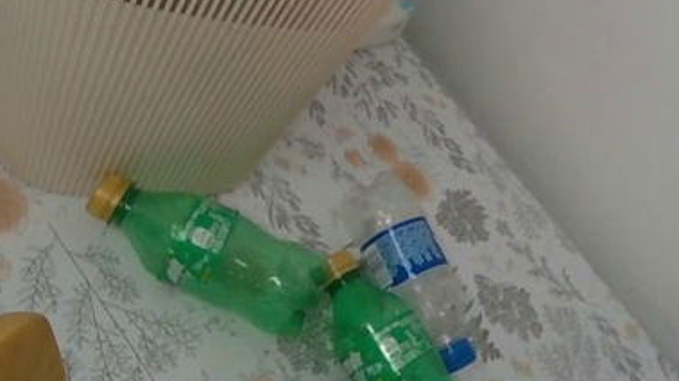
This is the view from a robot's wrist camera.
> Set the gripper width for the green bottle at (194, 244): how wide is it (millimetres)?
Approximately 56 millimetres.
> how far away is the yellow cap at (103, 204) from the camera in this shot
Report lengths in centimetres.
Approximately 44.7 centimetres.
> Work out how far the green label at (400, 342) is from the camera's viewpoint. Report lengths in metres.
Approximately 0.464 metres.
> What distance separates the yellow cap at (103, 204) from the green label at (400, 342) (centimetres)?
Approximately 21.2 centimetres.
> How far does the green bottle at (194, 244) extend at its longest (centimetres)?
Approximately 15.8 centimetres.
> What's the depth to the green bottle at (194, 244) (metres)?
Approximately 0.441 metres.
